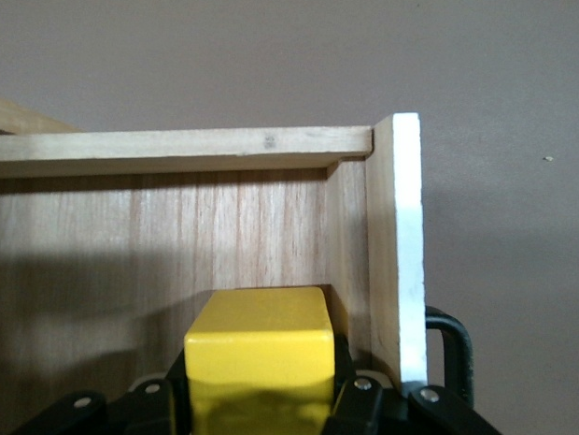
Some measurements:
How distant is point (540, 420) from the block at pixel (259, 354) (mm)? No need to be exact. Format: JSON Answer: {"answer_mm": 312}
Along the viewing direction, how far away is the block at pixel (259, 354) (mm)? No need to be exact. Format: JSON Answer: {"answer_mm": 111}
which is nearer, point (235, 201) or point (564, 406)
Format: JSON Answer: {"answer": "point (235, 201)"}
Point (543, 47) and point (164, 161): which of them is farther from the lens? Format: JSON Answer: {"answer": "point (543, 47)"}
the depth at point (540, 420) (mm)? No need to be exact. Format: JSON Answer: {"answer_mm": 296}
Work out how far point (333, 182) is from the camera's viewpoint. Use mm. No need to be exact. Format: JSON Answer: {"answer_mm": 147}
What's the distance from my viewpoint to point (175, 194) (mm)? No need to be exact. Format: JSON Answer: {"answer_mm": 159}
